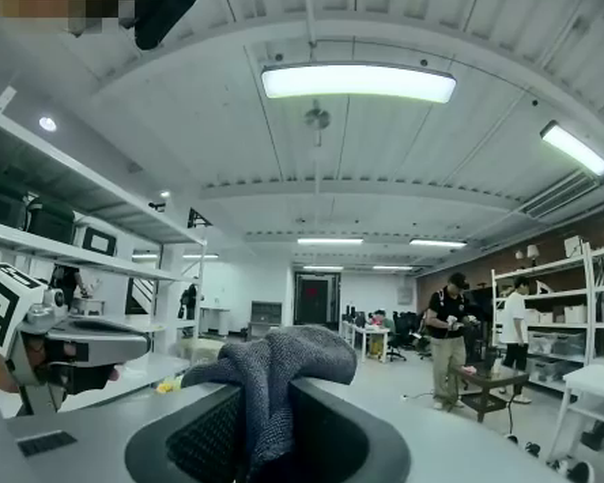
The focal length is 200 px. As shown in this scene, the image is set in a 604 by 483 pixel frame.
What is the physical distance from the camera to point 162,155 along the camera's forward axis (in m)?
2.070

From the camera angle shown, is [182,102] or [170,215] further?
[170,215]

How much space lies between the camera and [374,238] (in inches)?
186.47

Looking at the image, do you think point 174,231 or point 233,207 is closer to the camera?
point 174,231

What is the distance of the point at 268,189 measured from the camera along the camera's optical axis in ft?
9.377

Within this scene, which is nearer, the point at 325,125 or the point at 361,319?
the point at 325,125

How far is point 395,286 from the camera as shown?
19.322 feet

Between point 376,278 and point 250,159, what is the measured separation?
4.975 m

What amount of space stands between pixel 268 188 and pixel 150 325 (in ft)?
7.426

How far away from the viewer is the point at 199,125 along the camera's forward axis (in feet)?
6.078

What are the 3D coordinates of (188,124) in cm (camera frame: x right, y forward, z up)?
(-110.3, 180.9, 124.3)

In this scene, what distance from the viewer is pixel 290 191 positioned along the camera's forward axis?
2.836 meters

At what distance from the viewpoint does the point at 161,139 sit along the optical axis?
1.917 metres

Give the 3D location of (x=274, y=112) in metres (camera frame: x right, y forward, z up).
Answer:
(-0.227, 1.804, 1.219)

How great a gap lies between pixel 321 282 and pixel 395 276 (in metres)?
2.386

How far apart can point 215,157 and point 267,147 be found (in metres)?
0.662

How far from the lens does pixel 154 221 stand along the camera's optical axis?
4.757 ft
